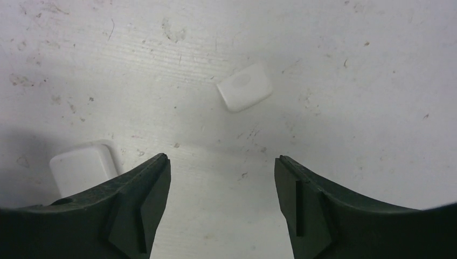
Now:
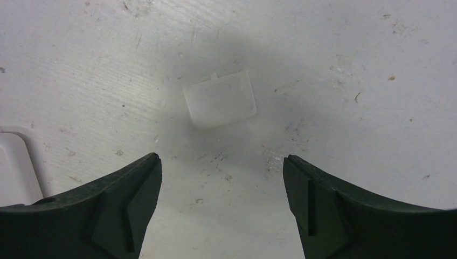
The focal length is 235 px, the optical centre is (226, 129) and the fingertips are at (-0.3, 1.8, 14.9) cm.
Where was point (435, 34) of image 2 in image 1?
[387, 6]
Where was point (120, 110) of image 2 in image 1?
[173, 111]
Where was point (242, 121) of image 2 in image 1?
[263, 100]
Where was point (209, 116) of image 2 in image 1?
[239, 101]
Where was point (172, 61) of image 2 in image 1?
[205, 67]
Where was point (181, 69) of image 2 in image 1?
[212, 71]
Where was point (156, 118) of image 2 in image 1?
[200, 112]
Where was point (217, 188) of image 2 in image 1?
[257, 161]
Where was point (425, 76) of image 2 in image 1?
[392, 37]
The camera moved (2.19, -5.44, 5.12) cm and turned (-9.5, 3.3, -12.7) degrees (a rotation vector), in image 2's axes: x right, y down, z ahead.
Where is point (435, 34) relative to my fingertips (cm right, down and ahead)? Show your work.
In image 1: (387, 6)
Lens distortion: small
Without the rotation = (387, 6) rotated by (9.5, -3.3, 12.7) degrees = (410, -1)
Disparity in y = -1 - 34 = -35 px
Pixels from centre = -1 - 129 = -130 px
Depth = (focal length * move down - pixels from centre * move ahead) / disparity = (235 * (-5.44) - (-130) * 5.12) / (-35) = (-1278.4 - (-665.6)) / (-35) = -612.8 / (-35) = 17.5 cm
Right of the camera ~ 15.8 cm
Down from the camera ~ -7.1 cm
Offset = (right, down, depth) - fingertips = (15.8, -7.1, 17.5) - (-0.3, 1.8, 14.9) = (16.1, -8.9, 2.6) cm
Would closing now pinch that exact spot? no
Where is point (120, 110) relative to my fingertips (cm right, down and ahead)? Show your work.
In image 1: (173, 111)
Lens distortion: small
Without the rotation = (173, 111) rotated by (9.5, -3.3, 12.7) degrees = (167, 57)
Disparity in y = 57 - 110 = -53 px
Pixels from centre = 57 - 129 = -72 px
Depth = (focal length * move down - pixels from centre * move ahead) / disparity = (235 * (-5.44) - (-72) * 5.12) / (-53) = (-1278.4 - (-368.64)) / (-53) = -909.76 / (-53) = 17.2 cm
Right of the camera = (x - centre x) * depth / focal length = (120 - 226) * 17.2 / 235 = -7.8 cm
Down from the camera = (y - centre y) * depth / focal length = (110 - 129) * 17.2 / 235 = -1.4 cm
Offset = (right, down, depth) - fingertips = (-7.8, -1.4, 17.2) - (-0.3, 1.8, 14.9) = (-7.5, -3.2, 2.3) cm
Would closing now pinch that exact spot? no
